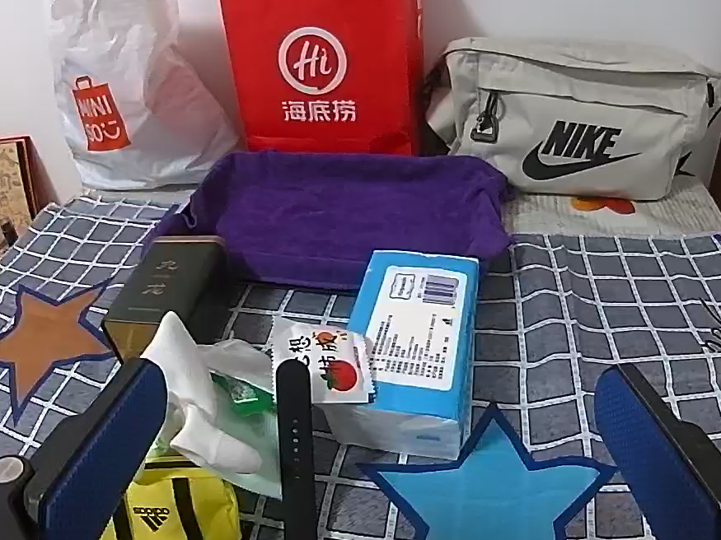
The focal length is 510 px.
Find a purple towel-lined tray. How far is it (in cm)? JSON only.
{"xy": [345, 210], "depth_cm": 58.3}
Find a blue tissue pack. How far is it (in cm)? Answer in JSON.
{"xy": [419, 350], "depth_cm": 33.2}
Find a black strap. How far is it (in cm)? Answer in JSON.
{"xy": [298, 468], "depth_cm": 27.4}
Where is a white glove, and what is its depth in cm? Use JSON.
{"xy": [198, 399], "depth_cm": 27.4}
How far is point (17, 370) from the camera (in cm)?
37.9
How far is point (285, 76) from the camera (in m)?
0.60
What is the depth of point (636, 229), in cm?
53.1
